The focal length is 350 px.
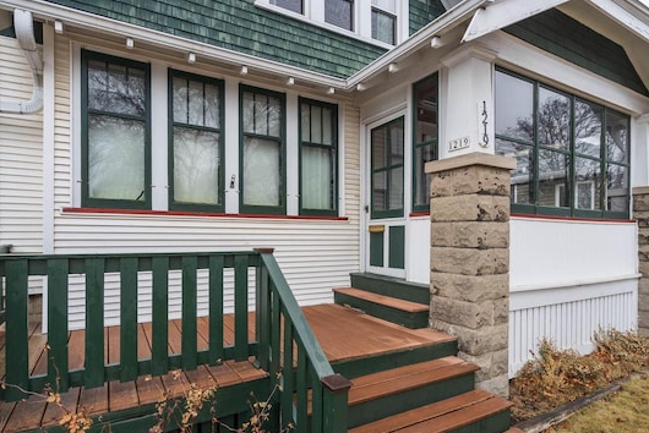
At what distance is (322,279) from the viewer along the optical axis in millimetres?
4691

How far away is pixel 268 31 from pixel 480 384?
15.0 ft

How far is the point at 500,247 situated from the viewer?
3.31m

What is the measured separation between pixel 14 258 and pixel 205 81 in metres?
2.83

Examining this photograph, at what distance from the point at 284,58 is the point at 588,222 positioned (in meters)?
4.31

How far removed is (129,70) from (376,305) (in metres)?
3.64

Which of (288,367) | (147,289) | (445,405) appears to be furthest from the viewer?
(147,289)

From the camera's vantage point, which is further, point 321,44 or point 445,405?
point 321,44

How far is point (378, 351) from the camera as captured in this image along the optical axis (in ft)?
9.27

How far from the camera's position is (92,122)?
3465 millimetres

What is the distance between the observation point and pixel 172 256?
221 cm

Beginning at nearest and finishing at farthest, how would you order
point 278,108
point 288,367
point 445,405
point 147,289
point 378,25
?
1. point 288,367
2. point 445,405
3. point 147,289
4. point 278,108
5. point 378,25

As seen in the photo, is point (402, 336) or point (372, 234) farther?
point (372, 234)

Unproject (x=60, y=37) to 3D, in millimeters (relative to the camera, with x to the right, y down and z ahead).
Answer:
(-2517, -1699, 3327)

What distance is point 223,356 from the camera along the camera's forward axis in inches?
93.0

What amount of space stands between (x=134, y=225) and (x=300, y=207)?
6.43ft

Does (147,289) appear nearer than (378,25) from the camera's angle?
Yes

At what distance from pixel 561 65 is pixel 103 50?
493 cm

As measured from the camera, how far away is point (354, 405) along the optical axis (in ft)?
7.80

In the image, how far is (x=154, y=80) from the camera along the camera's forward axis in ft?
12.2

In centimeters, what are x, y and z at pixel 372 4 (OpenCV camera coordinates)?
(71, -318, 550)

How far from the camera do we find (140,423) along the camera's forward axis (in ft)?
6.48

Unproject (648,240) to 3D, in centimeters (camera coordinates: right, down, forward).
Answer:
(457, 35, 518)
